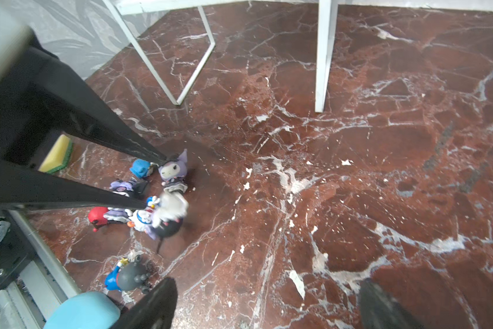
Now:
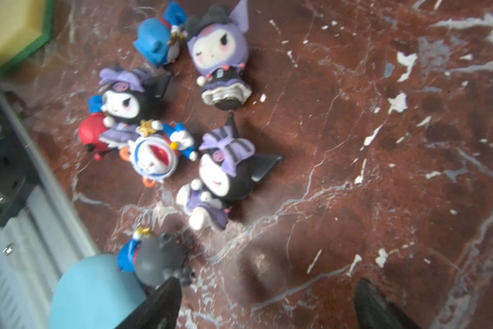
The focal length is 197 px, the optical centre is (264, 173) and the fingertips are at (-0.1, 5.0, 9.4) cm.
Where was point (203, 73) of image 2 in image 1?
[165, 180]
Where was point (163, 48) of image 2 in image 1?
[145, 170]
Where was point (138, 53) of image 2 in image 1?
[129, 172]
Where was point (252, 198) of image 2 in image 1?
[187, 236]
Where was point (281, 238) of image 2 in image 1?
[200, 252]
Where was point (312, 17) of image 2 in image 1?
[215, 155]
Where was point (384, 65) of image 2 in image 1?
[242, 172]
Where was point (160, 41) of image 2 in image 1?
[144, 167]
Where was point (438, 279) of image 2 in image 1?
[262, 251]
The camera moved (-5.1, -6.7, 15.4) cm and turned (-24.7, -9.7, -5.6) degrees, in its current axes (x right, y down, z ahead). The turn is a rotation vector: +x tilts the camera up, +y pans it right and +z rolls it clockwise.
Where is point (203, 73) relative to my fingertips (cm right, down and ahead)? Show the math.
Same point in image 1: (165, 180)
Lens distortion: small, but non-square pixels can throw off triangulation
Estimated depth ≈ 13.2 cm
Right of the camera ≈ -4.1 cm
Down from the camera ≈ -6.3 cm
From the fingertips = (right, down, depth) - fingertips = (-4.1, -6.3, 13.2) - (-0.1, 5.0, 9.4) = (-4.0, -11.3, 3.8) cm
Would closing now pinch that exact spot? no
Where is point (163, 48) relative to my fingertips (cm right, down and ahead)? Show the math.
Same point in image 1: (145, 170)
Lens distortion: small, but non-square pixels can throw off triangulation
Estimated depth ≈ 15.1 cm
Right of the camera ≈ -7.8 cm
Down from the camera ≈ -9.0 cm
From the fingertips = (right, down, depth) - fingertips = (-7.8, -9.0, 15.1) - (-0.1, 5.0, 9.4) = (-7.7, -14.0, 5.7) cm
Would closing now pinch that exact spot? no
